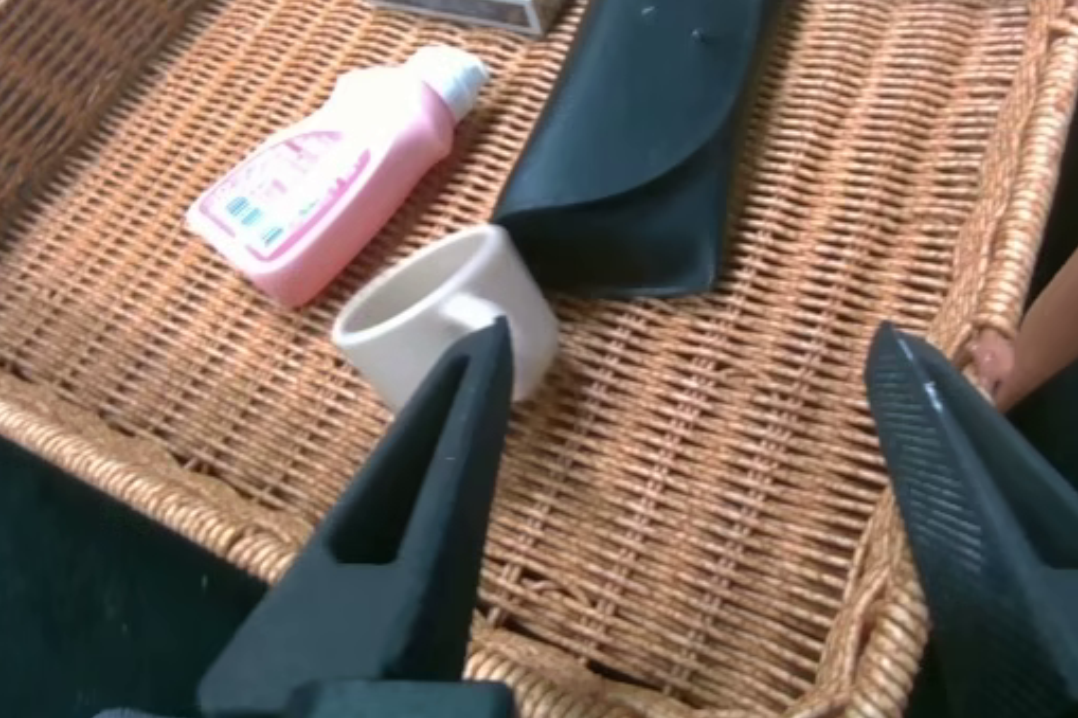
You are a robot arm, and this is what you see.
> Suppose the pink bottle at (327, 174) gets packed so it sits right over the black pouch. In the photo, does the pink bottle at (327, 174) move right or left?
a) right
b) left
a
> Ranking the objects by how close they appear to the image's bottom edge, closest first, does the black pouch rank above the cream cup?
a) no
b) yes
a
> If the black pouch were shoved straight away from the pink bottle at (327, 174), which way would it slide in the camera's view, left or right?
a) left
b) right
b
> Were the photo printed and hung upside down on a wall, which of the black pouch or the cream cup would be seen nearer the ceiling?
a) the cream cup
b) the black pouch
a
